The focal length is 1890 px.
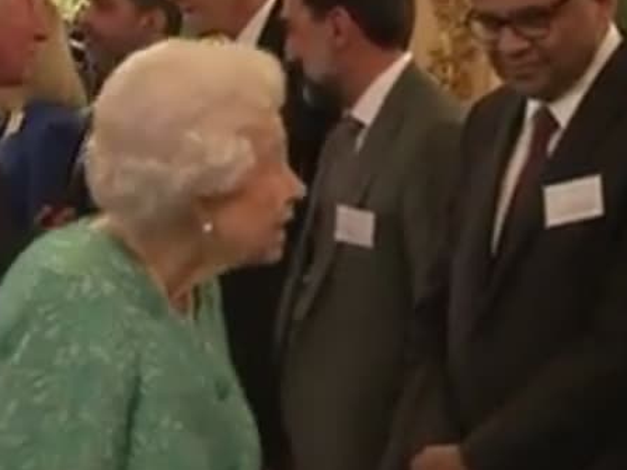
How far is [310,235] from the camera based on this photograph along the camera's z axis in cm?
312

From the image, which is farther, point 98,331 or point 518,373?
point 518,373

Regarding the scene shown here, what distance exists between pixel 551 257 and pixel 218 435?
0.74 metres

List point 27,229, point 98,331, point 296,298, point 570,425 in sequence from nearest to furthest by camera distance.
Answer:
point 98,331, point 570,425, point 296,298, point 27,229

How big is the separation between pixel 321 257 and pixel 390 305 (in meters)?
0.15

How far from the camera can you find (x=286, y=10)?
3.16 metres

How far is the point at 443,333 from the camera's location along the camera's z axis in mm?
2871

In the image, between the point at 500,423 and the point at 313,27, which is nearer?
the point at 500,423

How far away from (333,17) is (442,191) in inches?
13.8

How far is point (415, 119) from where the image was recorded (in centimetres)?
302

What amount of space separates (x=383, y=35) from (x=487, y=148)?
35 cm

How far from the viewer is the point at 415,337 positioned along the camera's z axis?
2.91 metres

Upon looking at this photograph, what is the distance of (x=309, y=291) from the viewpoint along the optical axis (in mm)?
3064

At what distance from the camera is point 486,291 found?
8.89ft

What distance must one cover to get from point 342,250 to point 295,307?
14cm

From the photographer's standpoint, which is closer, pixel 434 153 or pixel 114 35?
pixel 434 153

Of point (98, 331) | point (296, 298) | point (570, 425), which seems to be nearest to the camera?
point (98, 331)

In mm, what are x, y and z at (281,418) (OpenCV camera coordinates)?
(-54, 311, 3210)

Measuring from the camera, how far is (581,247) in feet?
8.55

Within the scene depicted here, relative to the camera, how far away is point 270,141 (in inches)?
83.2

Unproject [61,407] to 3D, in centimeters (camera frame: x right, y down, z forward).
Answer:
(-25, 17, 193)

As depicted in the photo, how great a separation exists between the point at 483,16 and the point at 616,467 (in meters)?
0.66

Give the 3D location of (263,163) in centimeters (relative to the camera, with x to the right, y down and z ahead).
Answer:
(-6, -8, 210)
